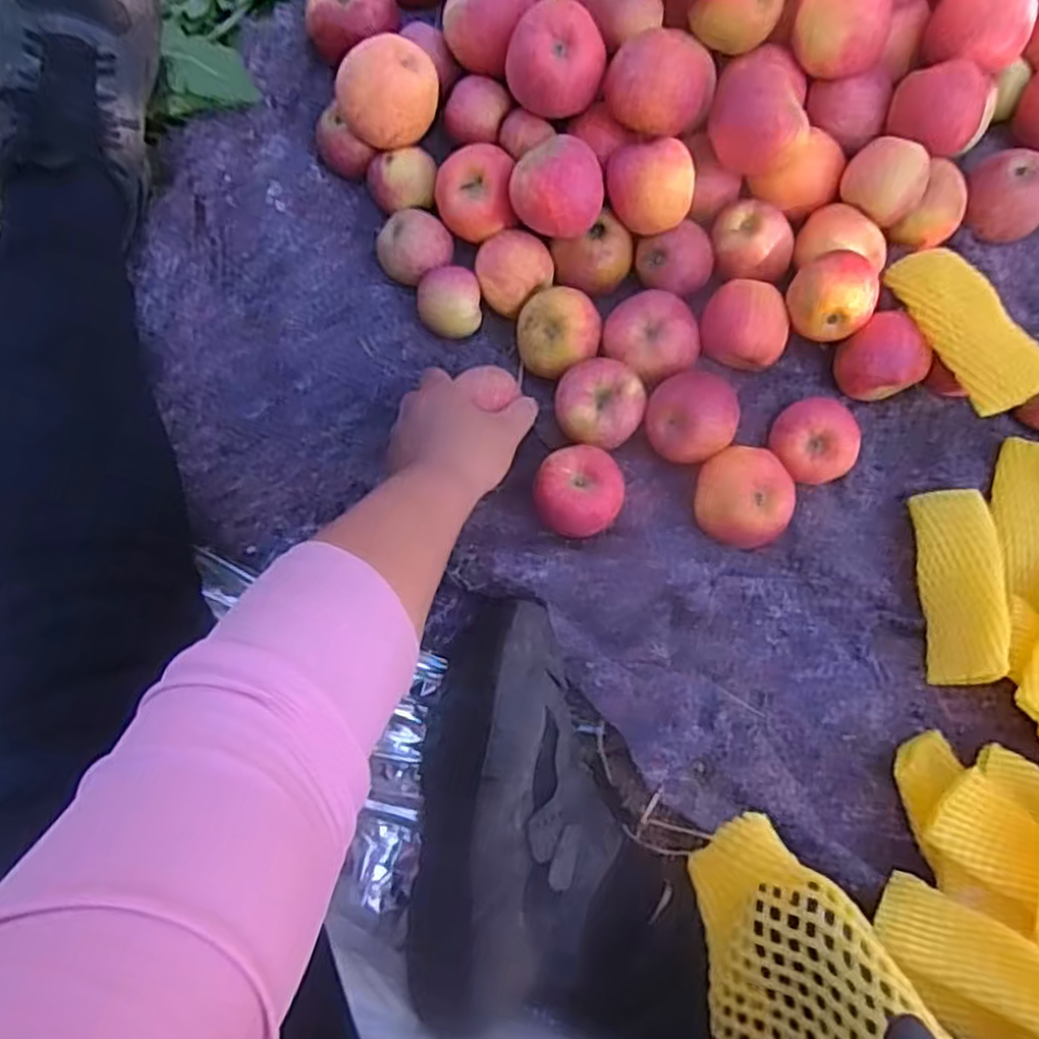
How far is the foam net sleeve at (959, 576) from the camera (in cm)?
59.2
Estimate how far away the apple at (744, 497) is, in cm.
62.0
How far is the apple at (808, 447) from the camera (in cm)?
63.2
